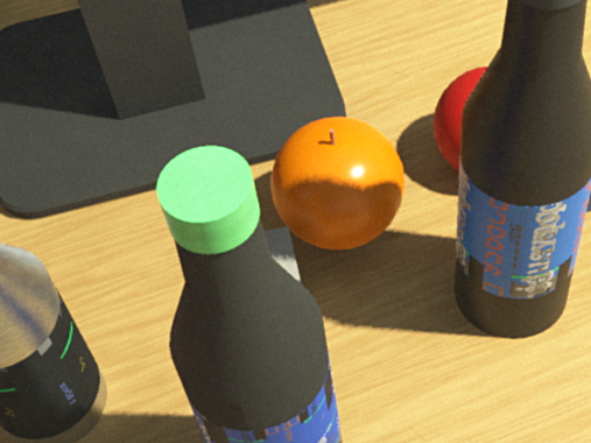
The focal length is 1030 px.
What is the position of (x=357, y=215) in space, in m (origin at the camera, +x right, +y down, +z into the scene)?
(0.032, -0.003, 0.534)

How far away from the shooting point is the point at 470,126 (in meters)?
0.436

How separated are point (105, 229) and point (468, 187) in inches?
9.42

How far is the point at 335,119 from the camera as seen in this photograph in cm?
55.5

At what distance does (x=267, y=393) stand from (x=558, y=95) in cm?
16.3

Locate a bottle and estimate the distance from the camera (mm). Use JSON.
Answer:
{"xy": [8, 333], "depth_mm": 442}

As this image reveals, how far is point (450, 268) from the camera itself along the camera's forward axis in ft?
1.853

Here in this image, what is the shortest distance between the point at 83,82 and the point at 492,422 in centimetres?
34.1

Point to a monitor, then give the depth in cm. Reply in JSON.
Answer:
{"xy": [124, 8], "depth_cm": 57.5}

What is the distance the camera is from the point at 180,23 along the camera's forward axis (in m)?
0.593

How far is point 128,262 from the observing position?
0.589 metres

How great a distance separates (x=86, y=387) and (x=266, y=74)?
0.243 meters

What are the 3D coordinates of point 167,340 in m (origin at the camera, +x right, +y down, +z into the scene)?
(-0.069, 0.065, 0.556)

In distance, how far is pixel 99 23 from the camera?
22.82 inches

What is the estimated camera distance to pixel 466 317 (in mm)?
544

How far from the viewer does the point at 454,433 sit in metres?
0.508
